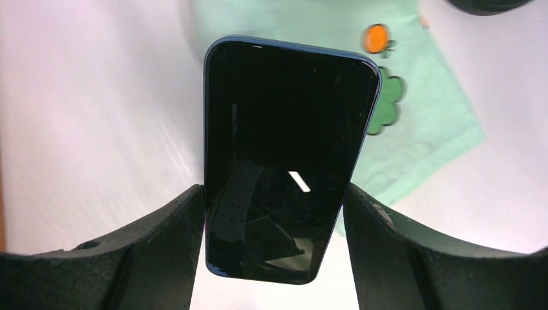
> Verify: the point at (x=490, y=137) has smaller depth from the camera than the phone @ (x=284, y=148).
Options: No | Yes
No
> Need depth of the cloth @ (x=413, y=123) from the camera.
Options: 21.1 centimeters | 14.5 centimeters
21.1 centimeters
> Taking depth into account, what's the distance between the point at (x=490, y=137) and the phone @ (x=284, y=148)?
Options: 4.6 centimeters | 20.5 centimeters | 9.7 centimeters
20.5 centimeters
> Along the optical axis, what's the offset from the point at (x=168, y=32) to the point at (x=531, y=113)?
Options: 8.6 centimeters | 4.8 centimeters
4.8 centimeters
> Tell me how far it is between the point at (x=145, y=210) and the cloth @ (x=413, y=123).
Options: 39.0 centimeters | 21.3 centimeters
21.3 centimeters
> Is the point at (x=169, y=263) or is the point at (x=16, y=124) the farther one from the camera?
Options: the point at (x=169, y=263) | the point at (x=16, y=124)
the point at (x=16, y=124)
